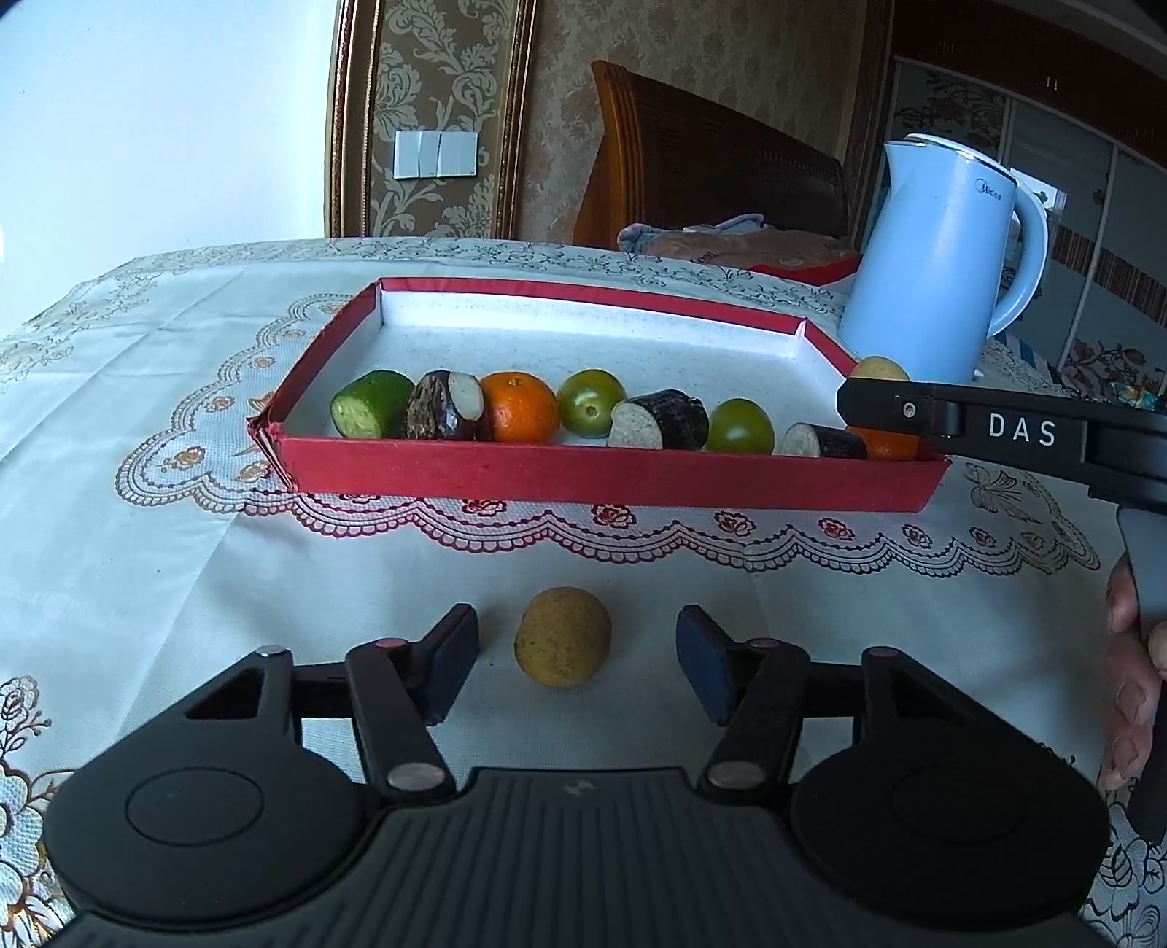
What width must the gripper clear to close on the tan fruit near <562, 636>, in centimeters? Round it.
I'd estimate 3 centimeters.

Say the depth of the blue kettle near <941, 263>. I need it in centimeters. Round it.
Close to 37 centimeters.

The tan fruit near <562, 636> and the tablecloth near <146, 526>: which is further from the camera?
I think the tablecloth.

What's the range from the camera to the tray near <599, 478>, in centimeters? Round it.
Around 21 centimeters.

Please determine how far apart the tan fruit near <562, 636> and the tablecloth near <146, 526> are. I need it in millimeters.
Just about 180 millimeters.

